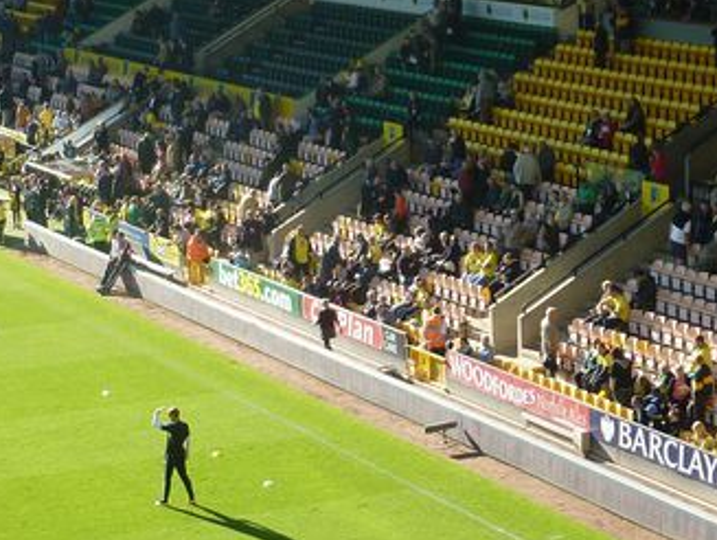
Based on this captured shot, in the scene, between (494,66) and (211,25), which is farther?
(211,25)

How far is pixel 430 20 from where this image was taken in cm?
4196

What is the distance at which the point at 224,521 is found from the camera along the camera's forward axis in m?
25.3

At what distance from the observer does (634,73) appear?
35881 mm

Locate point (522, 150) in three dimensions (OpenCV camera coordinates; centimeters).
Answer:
(259, -188, 3514)

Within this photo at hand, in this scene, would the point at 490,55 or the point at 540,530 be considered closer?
the point at 540,530

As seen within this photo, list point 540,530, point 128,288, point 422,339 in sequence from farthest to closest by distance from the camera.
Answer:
1. point 128,288
2. point 422,339
3. point 540,530

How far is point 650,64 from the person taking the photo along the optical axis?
35748 millimetres

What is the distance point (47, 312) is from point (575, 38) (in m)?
10.1

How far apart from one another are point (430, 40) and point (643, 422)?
50.7 ft

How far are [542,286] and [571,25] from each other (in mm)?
8300

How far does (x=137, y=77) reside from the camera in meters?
47.0

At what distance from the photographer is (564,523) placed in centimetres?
2508

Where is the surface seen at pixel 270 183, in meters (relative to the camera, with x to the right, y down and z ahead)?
(-1.51, -1.49, 38.58)

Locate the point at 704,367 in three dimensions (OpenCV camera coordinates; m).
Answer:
(4.20, 1.18, 27.08)

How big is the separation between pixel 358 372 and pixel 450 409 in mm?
2463

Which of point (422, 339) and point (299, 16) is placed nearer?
point (422, 339)

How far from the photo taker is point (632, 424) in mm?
26226

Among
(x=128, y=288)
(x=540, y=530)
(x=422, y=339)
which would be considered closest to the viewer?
(x=540, y=530)

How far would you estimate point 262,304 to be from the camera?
115 ft

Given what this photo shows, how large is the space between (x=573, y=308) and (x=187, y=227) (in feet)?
31.1

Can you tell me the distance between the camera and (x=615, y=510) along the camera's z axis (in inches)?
1003

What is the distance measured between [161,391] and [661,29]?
11.1m
